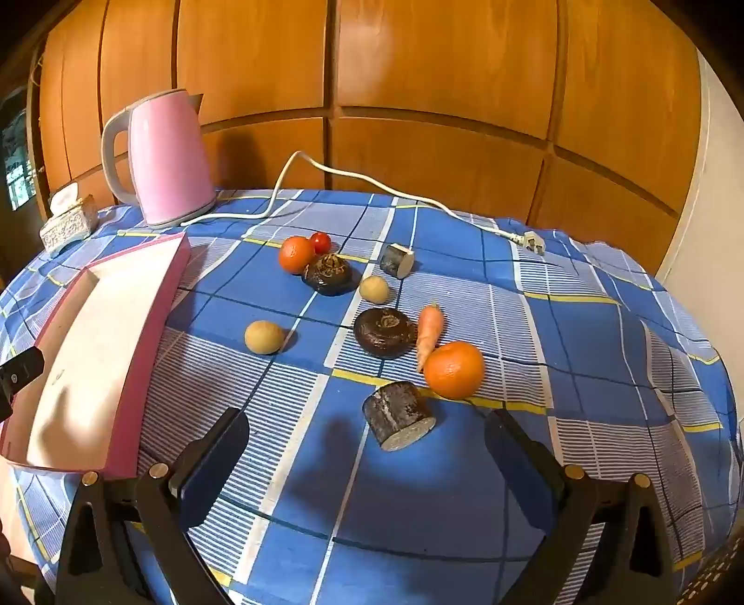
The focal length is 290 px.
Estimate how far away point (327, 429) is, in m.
0.163
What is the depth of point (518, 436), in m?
0.079
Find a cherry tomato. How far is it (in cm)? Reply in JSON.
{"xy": [321, 242], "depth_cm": 30.1}
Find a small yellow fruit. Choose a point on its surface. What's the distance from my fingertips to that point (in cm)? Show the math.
Where the fingertips would meet: pixel (368, 403), depth ≈ 12.9 cm
Small yellow fruit: pixel (264, 337), depth ≈ 19.6 cm
Ahead = object depth - fingertip depth = 19.6 - 12.9 = 6.7 cm
Right of the fingertips ≈ -7.3 cm
Down from the fingertips ≈ -2.7 cm
Distance = √(ahead² + right² + down²) = √(6.7² + (-7.3)² + (-2.7)²) = 10.3 cm
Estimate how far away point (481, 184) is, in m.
0.423
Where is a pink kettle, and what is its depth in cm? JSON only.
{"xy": [174, 190], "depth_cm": 34.5}
